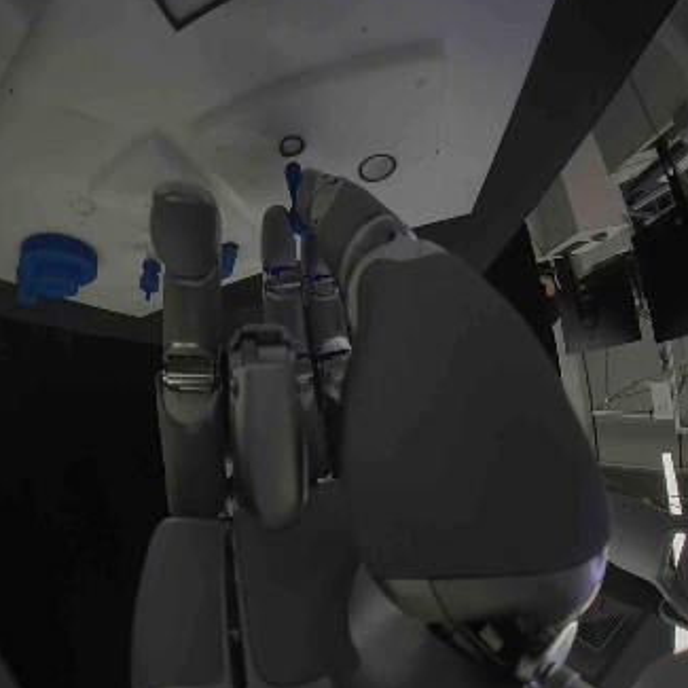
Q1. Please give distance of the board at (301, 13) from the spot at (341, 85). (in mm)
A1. approximately 30mm

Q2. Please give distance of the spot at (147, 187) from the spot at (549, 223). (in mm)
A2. approximately 1490mm

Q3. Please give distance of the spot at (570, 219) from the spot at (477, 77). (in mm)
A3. approximately 1339mm

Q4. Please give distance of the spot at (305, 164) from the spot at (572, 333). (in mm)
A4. approximately 1661mm

